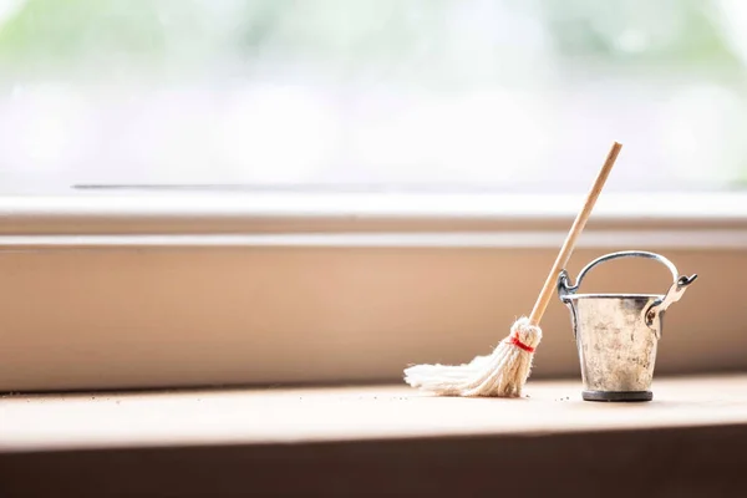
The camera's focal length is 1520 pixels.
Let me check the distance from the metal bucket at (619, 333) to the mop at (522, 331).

Straight line: 2.7 cm.

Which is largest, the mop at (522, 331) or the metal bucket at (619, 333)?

In real life, the mop.

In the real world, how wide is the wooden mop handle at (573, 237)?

That'd be about 0.3 cm.

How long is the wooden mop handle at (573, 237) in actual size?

I make the wooden mop handle at (573, 237) about 5.4 cm.

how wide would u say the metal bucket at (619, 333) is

Approximately 2.3 cm.

